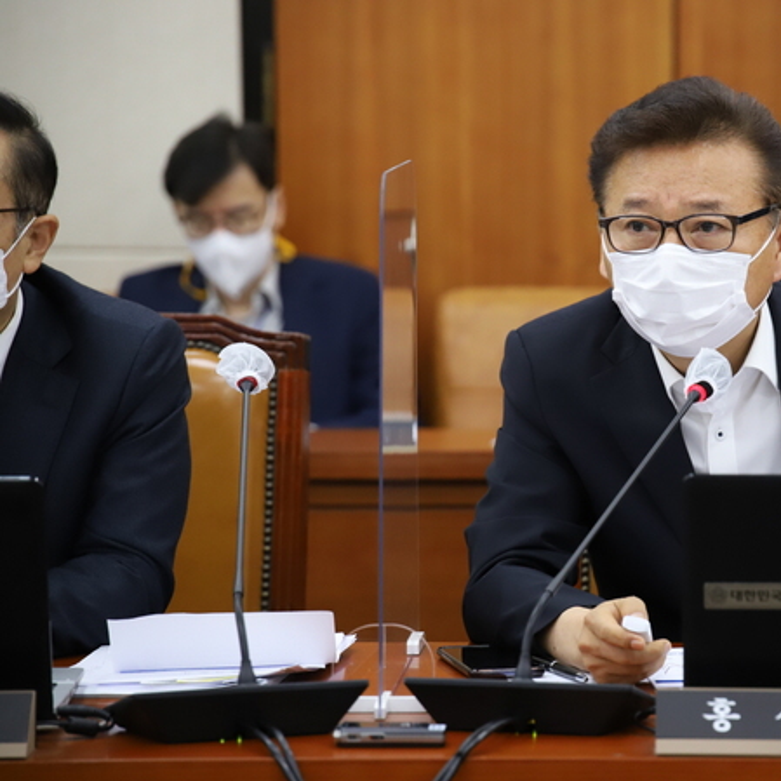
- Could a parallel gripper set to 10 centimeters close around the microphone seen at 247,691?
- nope
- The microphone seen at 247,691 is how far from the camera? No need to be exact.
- I'd estimate 162 centimeters.
